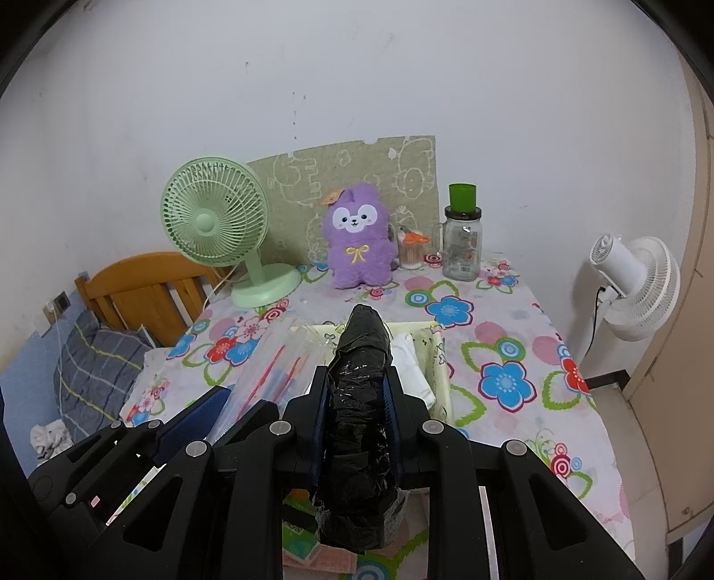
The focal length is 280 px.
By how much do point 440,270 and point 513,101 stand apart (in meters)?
0.438

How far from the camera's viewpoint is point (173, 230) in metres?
0.419

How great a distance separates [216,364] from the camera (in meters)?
0.415

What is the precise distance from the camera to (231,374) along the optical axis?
15.48 inches

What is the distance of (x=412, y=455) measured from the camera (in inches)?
2.73

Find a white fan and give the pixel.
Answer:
(634, 286)

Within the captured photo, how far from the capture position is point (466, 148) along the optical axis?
19.29 inches

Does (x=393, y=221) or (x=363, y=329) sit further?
(x=393, y=221)

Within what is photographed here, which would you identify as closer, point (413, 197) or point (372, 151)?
point (372, 151)

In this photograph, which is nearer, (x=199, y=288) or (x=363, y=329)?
(x=363, y=329)

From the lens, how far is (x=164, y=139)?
50.0 centimetres

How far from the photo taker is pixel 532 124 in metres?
0.422

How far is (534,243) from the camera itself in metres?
0.585

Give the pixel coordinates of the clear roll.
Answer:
(272, 370)

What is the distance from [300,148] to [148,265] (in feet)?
1.998

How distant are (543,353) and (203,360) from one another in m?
0.553

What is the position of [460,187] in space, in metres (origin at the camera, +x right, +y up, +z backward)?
(0.189, 0.211, -0.432)

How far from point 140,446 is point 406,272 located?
1.786ft

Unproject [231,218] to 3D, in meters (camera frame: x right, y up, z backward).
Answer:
(-0.204, 0.144, -0.407)
